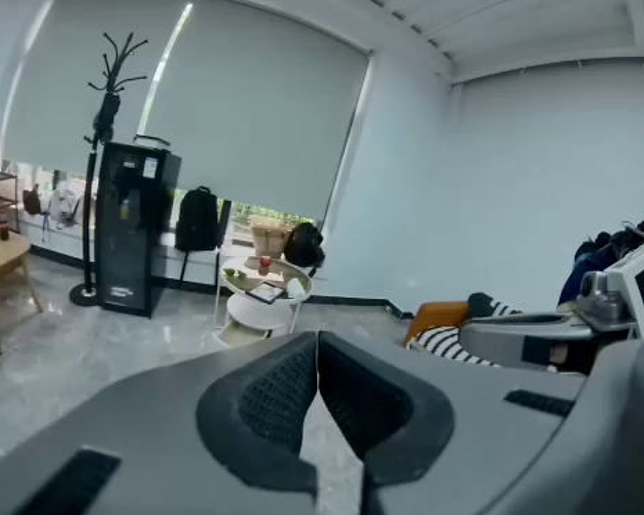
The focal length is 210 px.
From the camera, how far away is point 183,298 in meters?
1.543

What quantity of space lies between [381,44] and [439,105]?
96.4cm

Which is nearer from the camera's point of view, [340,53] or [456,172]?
[340,53]

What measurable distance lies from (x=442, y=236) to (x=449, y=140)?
1111 millimetres

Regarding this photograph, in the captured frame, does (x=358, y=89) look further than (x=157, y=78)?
Yes

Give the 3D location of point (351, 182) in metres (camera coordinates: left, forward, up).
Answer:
(-0.269, 1.819, 0.685)

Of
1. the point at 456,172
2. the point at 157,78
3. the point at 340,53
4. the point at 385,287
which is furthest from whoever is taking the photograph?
the point at 385,287

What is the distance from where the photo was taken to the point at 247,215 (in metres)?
1.854

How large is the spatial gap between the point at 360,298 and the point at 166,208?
2046 mm

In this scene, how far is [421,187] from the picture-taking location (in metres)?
2.129

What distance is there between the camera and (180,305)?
1456 millimetres

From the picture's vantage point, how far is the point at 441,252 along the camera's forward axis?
2.069m

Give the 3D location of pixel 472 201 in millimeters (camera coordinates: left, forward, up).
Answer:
(-1493, 1767, 515)

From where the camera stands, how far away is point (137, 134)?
0.865 meters

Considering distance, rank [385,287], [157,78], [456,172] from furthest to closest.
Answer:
[385,287] > [456,172] > [157,78]

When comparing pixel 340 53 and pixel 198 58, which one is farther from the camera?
pixel 340 53

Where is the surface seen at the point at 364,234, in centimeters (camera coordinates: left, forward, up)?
(-43.2, 207.5, 22.6)

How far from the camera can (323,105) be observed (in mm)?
1662

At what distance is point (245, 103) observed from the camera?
56.17 inches

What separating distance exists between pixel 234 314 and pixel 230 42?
2.209 metres

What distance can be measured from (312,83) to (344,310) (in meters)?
2.283

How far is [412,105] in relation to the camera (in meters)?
1.742

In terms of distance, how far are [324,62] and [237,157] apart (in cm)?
125.1
